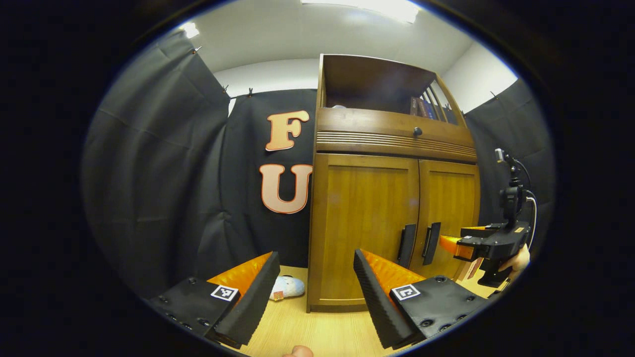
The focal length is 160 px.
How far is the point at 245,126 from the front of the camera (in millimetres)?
912

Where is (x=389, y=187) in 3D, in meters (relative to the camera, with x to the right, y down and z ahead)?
(0.186, 0.019, 0.370)

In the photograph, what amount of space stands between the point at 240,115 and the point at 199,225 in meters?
0.838

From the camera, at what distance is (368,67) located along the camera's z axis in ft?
1.736

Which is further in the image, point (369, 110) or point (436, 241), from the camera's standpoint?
point (369, 110)

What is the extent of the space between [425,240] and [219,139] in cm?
116.8

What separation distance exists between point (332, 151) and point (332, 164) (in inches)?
1.51

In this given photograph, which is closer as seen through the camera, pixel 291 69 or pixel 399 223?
pixel 399 223

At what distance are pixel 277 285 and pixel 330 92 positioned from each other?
3.508 ft

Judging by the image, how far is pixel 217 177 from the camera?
819 millimetres

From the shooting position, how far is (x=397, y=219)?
361 mm

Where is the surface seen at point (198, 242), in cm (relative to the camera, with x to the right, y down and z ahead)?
(-62.2, 37.2, 61.6)

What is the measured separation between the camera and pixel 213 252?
2.230 ft

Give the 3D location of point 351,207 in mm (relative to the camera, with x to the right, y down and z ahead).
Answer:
(87, 71, 372)

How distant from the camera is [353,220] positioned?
0.369 meters

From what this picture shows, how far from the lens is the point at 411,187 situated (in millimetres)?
361

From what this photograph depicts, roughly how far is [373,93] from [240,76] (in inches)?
47.91

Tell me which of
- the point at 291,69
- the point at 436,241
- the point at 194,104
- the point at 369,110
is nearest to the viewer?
the point at 436,241

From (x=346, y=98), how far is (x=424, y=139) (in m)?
0.586

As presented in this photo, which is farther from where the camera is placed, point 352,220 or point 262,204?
point 262,204

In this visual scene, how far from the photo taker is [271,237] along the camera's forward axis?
34.10 inches

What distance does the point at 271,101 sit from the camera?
3.120 feet

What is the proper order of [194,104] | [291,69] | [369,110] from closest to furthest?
[369,110]
[194,104]
[291,69]
